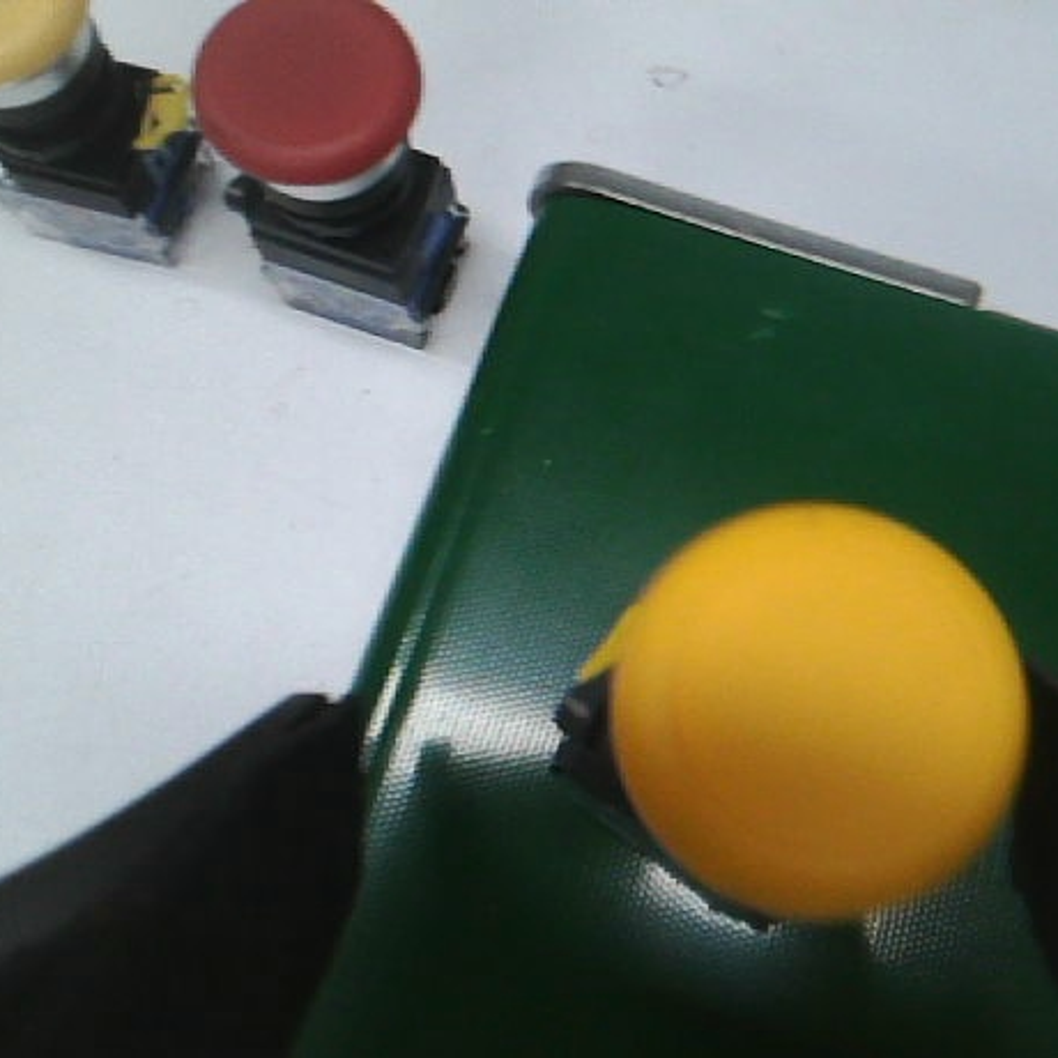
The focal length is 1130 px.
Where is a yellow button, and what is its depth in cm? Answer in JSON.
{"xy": [822, 711], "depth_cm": 10.6}
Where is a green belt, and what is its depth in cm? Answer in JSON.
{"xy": [914, 461], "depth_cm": 19.0}
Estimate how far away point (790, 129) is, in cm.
28.4
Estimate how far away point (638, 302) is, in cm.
19.3
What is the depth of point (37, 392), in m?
0.25
